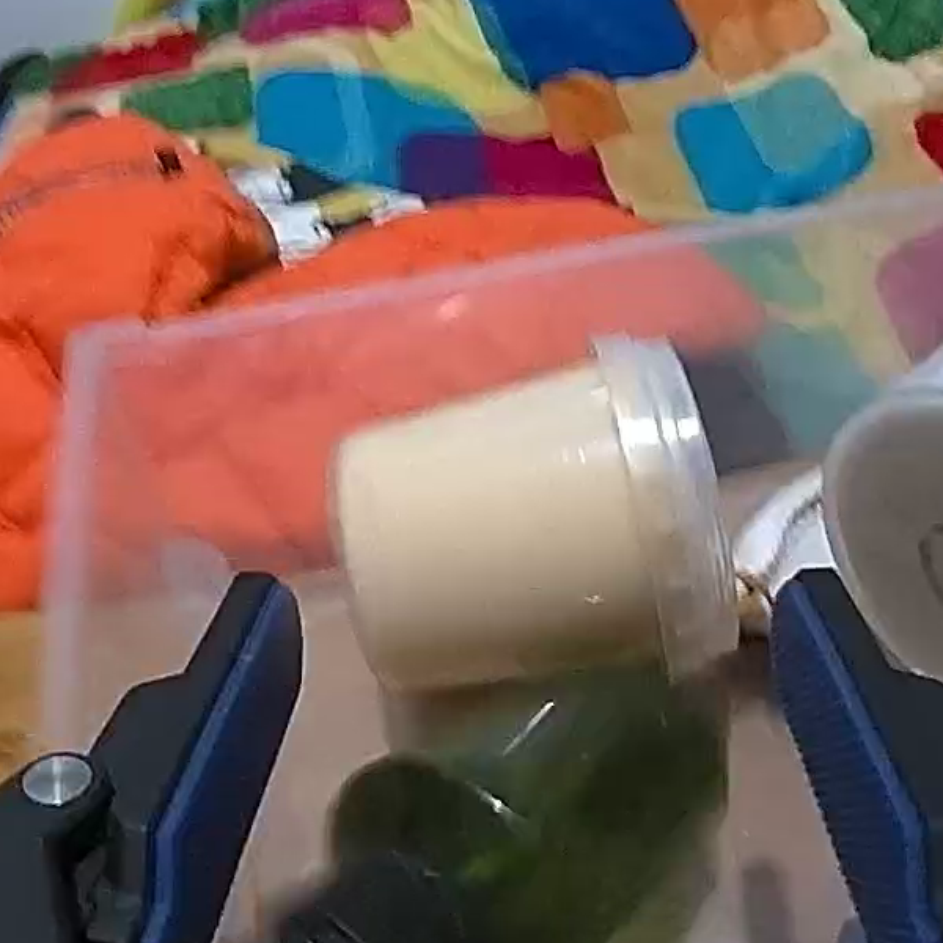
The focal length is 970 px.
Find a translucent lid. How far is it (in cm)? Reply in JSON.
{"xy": [673, 500], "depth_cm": 15.8}
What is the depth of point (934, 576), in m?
0.14
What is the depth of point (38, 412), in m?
0.28
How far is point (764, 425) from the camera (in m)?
0.23
